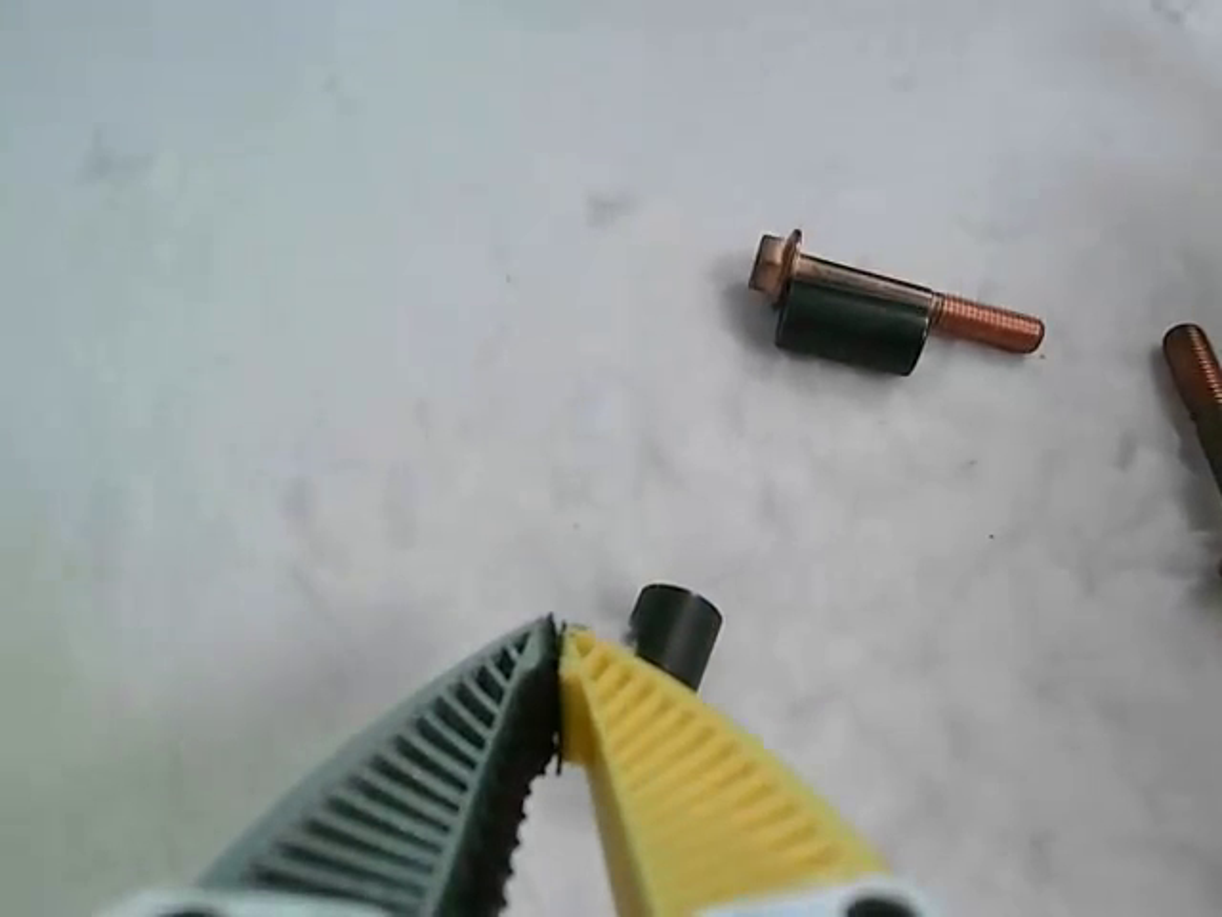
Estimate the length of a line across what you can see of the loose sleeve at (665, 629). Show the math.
True size ≈ 1.7 cm
Endpoints: (630, 615), (713, 649)
Size in pixels = √((713 − 630)² + (649 − 615)²) = 90 px
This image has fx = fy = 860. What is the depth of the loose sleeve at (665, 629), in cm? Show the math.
Depth = focal length × true size / size in pixels = 860 × 1.7 / 90 = 16.2 cm
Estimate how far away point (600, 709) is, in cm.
11.0
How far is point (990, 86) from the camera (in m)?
0.253
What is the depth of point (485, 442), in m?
0.193
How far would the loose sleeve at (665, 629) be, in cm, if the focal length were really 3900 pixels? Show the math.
Depth = focal length × true size / size in pixels = 3900 × 1.7 / 90 = 73.7 cm
